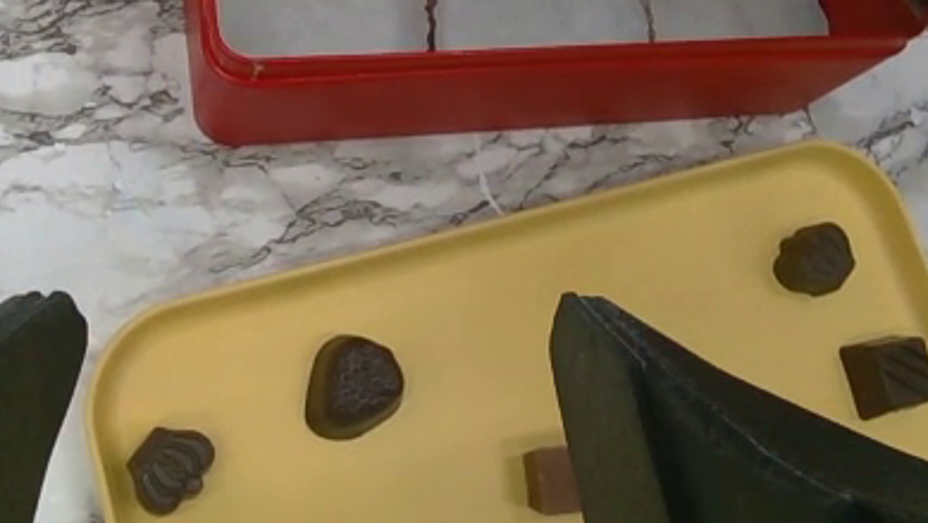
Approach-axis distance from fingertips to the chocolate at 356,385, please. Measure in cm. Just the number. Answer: 6.0
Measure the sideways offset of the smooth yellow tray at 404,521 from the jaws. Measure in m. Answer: 0.023 right
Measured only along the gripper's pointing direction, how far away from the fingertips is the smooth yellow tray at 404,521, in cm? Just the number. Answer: 3.0
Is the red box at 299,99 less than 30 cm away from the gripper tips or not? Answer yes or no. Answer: yes
